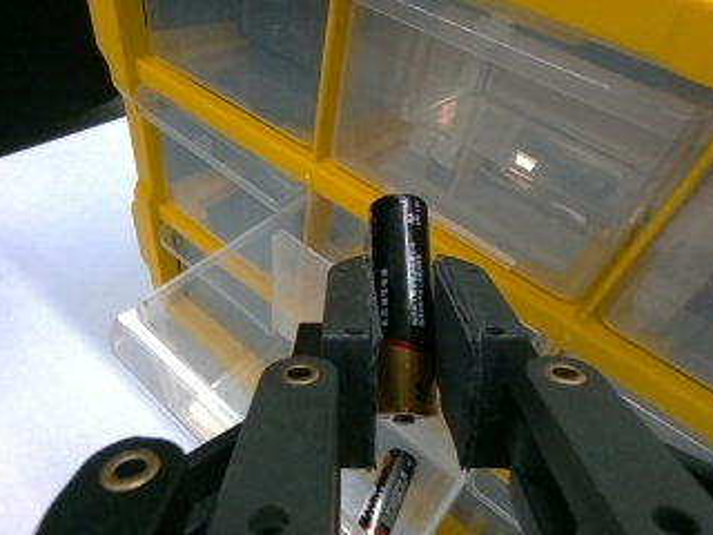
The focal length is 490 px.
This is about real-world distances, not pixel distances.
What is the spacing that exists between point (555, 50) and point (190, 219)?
240 mm

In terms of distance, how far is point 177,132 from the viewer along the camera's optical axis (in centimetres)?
24.7

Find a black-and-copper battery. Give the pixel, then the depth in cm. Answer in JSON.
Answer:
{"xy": [402, 286], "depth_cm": 9.7}

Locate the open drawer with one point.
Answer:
(223, 306)

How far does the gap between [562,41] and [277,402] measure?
0.114 m

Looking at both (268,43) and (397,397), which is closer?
(397,397)

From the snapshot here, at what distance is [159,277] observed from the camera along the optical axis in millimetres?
357

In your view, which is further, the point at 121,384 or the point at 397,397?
the point at 121,384

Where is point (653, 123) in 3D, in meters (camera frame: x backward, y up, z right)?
(-0.120, 0.036, 0.075)

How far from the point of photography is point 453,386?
0.270 ft

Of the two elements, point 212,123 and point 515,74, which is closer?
point 515,74

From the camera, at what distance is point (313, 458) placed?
55 millimetres

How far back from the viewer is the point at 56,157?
1.705 ft

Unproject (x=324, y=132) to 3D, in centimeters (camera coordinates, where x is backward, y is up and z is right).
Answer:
(-19.6, 5.5, -1.3)

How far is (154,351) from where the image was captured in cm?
15.4

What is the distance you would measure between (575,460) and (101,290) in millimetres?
425

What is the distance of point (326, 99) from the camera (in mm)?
186

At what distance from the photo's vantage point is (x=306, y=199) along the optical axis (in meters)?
0.216

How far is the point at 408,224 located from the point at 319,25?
10.9 cm
